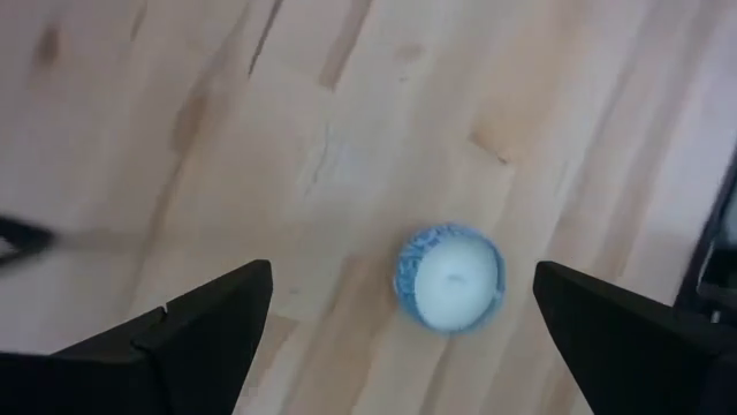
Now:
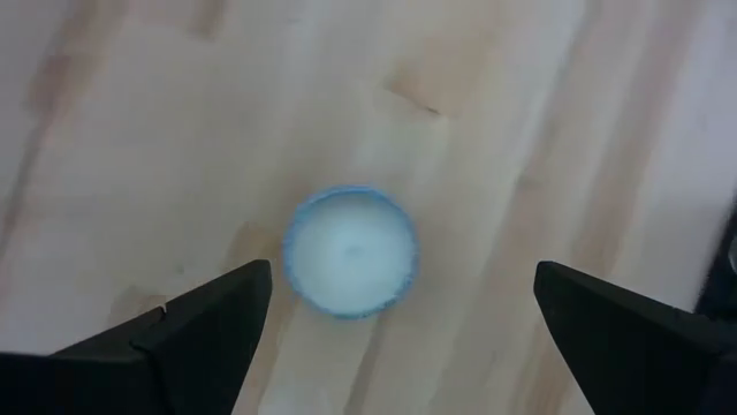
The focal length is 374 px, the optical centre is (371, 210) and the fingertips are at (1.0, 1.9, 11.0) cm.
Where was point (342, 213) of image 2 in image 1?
[451, 246]
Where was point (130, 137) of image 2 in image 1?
[260, 176]
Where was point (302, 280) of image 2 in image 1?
[419, 301]
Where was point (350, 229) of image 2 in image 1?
[455, 261]
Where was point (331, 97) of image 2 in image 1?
[426, 147]
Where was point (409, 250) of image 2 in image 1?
[495, 276]
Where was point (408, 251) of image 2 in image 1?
[494, 277]
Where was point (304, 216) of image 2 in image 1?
[424, 249]
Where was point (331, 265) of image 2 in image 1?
[439, 290]
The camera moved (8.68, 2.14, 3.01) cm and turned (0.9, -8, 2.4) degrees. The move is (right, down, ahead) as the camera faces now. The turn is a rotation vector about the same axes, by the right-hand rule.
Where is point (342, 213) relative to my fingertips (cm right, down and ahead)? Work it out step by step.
Same point in image 1: (451, 246)
Lens distortion: small
Without the rotation = (451, 246) rotated by (-0.9, 8, -2.4) degrees = (509, 249)
Parallax in x = 509 - 342 = 167 px
Pixels from centre = 509 - 371 = 138 px
Depth = (focal length * move right - pixels from centre * move ahead) / parallax = (374 * 8.68 - 138 * 3.01) / 167 = (3246.32 - 415.38) / 167 = 2830.94 / 167 = 17.0 cm
Right of the camera = (x - centre x) * depth / focal length = (342 - 371) * 17.0 / 374 = -1.3 cm
Down from the camera = (y - centre y) * depth / focal length = (213 - 210) * 17.0 / 374 = 0.1 cm
From the fingertips = (right, down, depth) - fingertips = (-1.3, 0.1, 17.0) - (1.0, 1.9, 11.0) = (-2.3, -1.8, 6.0) cm
Between the fingers? no
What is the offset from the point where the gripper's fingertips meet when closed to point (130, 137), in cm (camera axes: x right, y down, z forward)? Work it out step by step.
Same point in image 1: (260, 176)
Lens distortion: small
Without the rotation = (260, 176) rotated by (-0.9, 8, -2.4) degrees = (314, 186)
Parallax in x = 314 - 130 = 184 px
Pixels from centre = 314 - 371 = -57 px
Depth = (focal length * move right - pixels from centre * move ahead) / parallax = (374 * 8.68 - (-57) * 3.01) / 184 = (3246.32 - (-171.57)) / 184 = 3417.89 / 184 = 18.6 cm
Right of the camera = (x - centre x) * depth / focal length = (130 - 371) * 18.6 / 374 = -12.0 cm
Down from the camera = (y - centre y) * depth / focal length = (137 - 210) * 18.6 / 374 = -3.6 cm
From the fingertips = (right, down, depth) - fingertips = (-12.0, -3.6, 18.6) - (1.0, 1.9, 11.0) = (-13.0, -5.5, 7.6) cm
Between the fingers? no
